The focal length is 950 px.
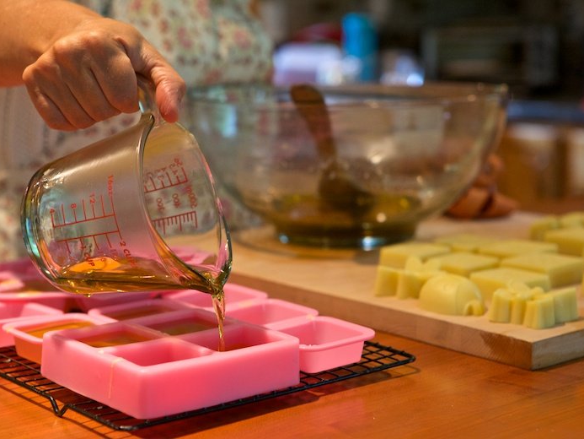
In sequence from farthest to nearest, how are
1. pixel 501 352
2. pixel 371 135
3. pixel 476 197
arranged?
1. pixel 476 197
2. pixel 371 135
3. pixel 501 352

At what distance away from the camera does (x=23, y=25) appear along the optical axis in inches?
40.1

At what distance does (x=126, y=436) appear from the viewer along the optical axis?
2.63ft

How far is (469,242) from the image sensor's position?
139cm

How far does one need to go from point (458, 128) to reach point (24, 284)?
68 centimetres

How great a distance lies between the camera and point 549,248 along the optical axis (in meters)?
1.34

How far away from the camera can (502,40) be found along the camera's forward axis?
4011mm

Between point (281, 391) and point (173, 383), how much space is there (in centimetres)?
11

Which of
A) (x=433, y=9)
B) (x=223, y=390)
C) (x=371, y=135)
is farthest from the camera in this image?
(x=433, y=9)

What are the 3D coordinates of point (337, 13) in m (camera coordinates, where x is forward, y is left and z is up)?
(5.01, -0.24, 1.08)

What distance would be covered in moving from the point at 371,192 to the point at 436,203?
12cm

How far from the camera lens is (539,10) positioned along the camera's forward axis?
415 centimetres

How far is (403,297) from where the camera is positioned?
45.5 inches

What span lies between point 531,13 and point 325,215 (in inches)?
120

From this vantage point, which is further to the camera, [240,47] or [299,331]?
[240,47]

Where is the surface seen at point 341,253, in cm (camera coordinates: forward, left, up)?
(145, -8, -5)

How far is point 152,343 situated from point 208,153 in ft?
2.18

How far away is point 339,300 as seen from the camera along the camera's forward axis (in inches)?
46.8

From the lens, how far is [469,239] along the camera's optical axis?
4.66 ft

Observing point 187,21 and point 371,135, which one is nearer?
point 371,135

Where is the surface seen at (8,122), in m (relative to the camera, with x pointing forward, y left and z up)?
(1.54, 0.46, 0.16)

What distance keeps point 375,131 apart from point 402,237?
0.71 ft
